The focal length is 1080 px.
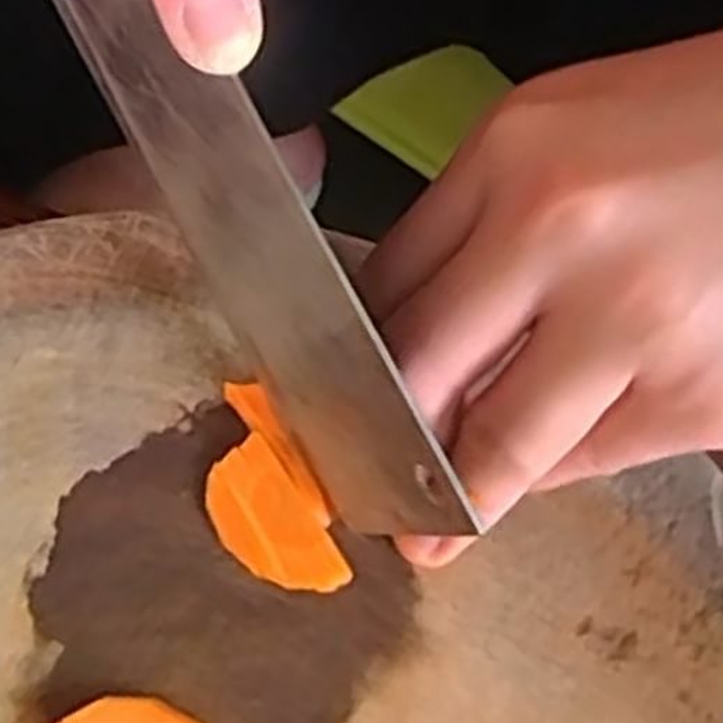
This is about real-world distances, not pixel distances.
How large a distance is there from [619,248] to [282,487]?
0.11 meters

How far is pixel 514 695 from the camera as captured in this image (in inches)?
10.30

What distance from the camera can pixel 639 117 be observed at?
0.625 feet

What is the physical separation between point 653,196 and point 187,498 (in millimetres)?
136

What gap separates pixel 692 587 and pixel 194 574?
0.383ft

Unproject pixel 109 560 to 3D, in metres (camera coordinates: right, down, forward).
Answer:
(-0.060, 0.046, 0.262)

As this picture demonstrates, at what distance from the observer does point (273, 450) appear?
0.26 meters

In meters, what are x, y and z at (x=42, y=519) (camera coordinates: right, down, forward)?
(-0.076, 0.037, 0.262)

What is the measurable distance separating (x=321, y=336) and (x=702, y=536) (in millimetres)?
113

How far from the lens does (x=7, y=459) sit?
0.861 feet

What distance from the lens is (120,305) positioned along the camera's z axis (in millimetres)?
268

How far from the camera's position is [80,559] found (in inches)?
10.30

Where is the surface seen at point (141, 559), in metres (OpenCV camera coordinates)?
(-0.052, 0.046, 0.262)

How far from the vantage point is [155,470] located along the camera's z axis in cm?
26.5

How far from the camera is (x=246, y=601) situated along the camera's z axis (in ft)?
0.85

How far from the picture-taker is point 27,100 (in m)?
0.39

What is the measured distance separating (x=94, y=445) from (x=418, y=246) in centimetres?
9.8
